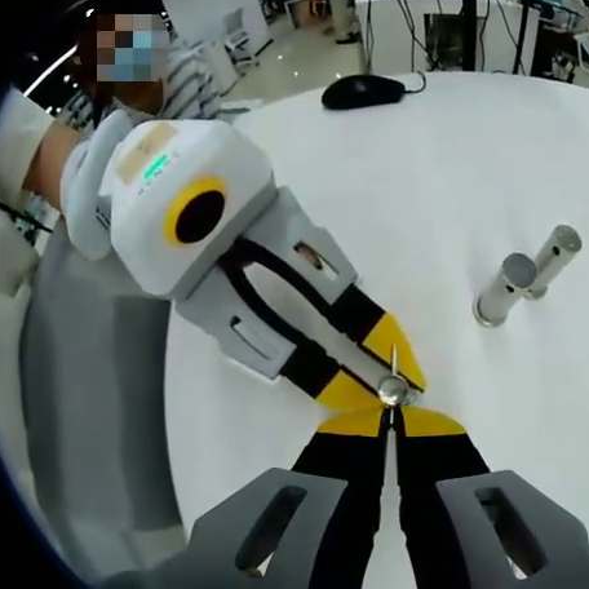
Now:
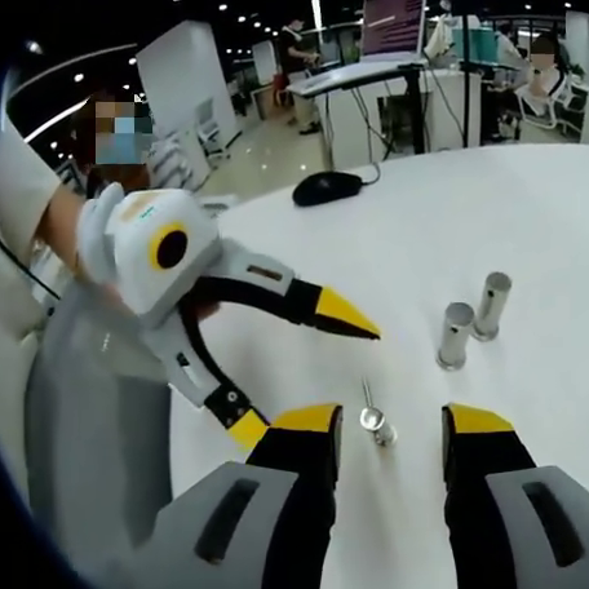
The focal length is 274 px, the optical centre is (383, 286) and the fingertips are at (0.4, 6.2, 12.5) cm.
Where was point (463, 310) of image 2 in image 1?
[524, 266]
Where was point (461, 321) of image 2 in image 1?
[521, 280]
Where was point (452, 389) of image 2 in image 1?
[486, 347]
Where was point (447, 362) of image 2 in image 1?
[485, 317]
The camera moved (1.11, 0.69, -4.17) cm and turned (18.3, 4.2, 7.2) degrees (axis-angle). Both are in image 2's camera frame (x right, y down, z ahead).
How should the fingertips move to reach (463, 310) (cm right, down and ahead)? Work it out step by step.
Same point in image 1: (524, 266)
Lens distortion: too large to triangulate
Depth ≈ 17.0 cm
Right of the camera = (x − centre x) × depth / focal length = (463 − 383) × 17.0 / 274 = 5.0 cm
Down from the camera = (y − centre y) × depth / focal length = (310 − 286) × 17.0 / 274 = 1.5 cm
From the fingertips = (right, down, depth) − fingertips = (5.0, 1.5, 17.0) − (0.4, 6.2, 12.5) = (4.6, -4.7, 4.5) cm
Between the fingers? no
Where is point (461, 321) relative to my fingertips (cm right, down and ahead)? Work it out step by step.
Same point in image 1: (521, 280)
Lens distortion: too large to triangulate
Depth ≈ 16.5 cm
Right of the camera ≈ 4.9 cm
Down from the camera ≈ 2.1 cm
From the fingertips = (right, down, depth) − fingertips = (4.9, 2.1, 16.5) − (0.4, 6.2, 12.5) = (4.5, -4.1, 4.0) cm
Between the fingers? no
